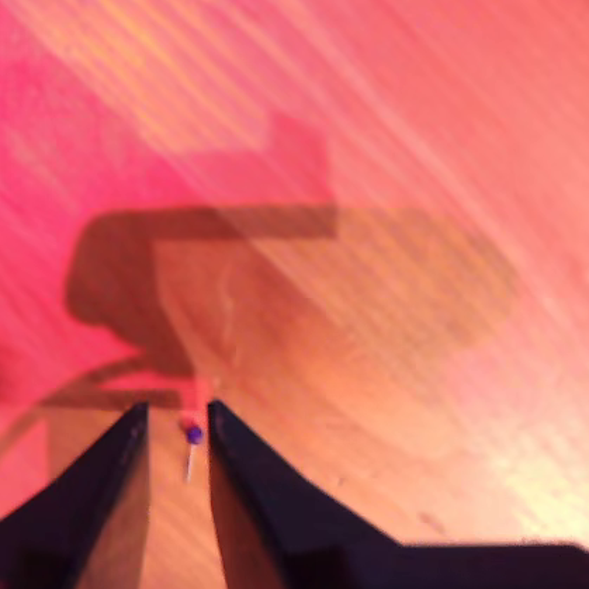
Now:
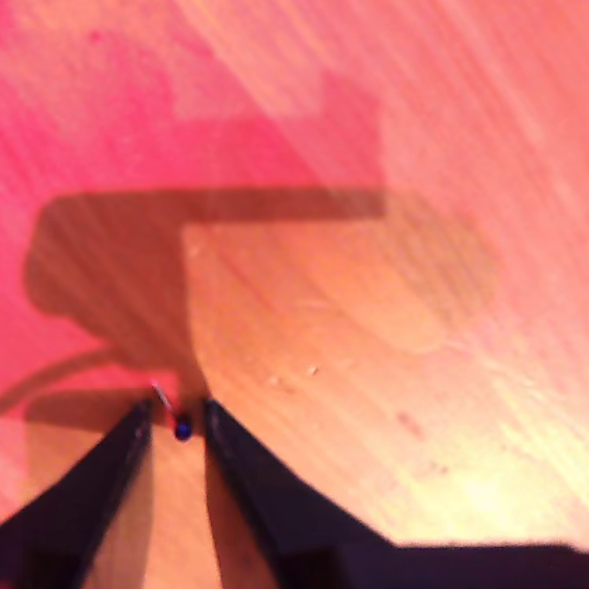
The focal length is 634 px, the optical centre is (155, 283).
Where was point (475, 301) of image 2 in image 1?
[480, 407]
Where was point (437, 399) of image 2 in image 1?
[456, 499]
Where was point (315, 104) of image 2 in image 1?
[311, 247]
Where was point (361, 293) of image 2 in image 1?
[373, 407]
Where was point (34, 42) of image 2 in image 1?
[59, 218]
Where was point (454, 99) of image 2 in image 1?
[437, 232]
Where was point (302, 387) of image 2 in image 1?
hidden
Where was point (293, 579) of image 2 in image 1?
on the gripper
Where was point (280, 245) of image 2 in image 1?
[293, 371]
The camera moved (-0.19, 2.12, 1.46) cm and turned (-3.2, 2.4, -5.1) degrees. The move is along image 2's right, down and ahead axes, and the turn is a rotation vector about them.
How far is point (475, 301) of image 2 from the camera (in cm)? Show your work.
Same point in image 1: (480, 407)
Lens distortion: small
Corrected for the turn = (480, 407) rotated by (3.2, -2.4, 5.1) degrees = (434, 395)
Parallax in y = 395 - 301 = 94 px
Pixels from centre = 395 - 283 = 112 px
Depth = (focal length × move down - pixels from centre × move ahead) / parallax = (634 × 2.12 - 112 × 1.46) / 94 = (1344.08 - 163.52) / 94 = 1180.56 / 94 = 12.6 cm
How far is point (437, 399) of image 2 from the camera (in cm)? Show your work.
Same point in image 1: (456, 499)
Lens distortion: small
Corrected for the turn = (456, 499) rotated by (3.2, -2.4, 5.1) degrees = (401, 480)
Parallax in y = 480 - 399 = 81 px
Pixels from centre = 480 - 283 = 197 px
Depth = (focal length × move down - pixels from centre × move ahead) / parallax = (634 × 2.12 - 197 × 1.46) / 81 = (1344.08 - 287.62) / 81 = 1056.46 / 81 = 13.0 cm
